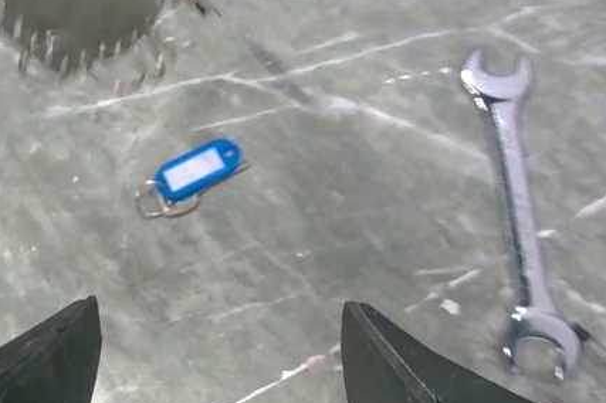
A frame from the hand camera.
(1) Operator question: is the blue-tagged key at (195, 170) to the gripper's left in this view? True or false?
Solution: True
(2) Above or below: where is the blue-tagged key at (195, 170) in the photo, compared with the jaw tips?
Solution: Above
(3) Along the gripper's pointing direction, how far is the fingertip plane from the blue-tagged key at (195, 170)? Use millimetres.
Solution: 157
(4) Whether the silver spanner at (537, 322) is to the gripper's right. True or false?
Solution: True
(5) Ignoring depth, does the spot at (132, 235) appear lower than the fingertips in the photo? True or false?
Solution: False
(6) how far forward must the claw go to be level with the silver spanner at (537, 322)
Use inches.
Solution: 2.7
